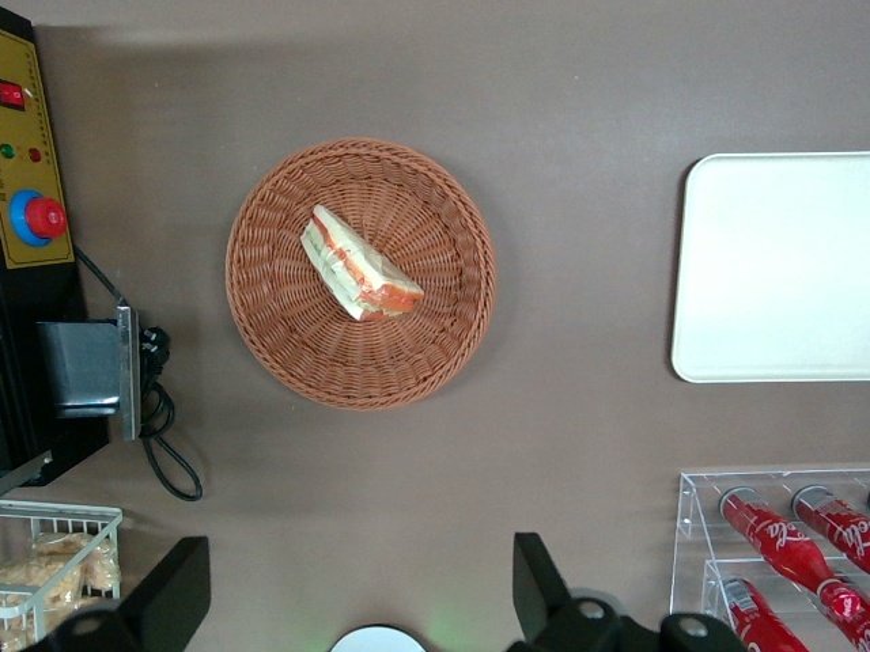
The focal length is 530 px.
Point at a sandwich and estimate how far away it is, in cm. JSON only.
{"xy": [358, 265], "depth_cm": 51.5}
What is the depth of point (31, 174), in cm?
55.5
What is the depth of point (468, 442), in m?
0.670
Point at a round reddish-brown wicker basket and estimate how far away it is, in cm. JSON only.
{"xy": [272, 326], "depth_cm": 60.7}
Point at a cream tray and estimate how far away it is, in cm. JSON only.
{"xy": [775, 272], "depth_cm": 61.4}
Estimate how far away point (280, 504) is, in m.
0.693
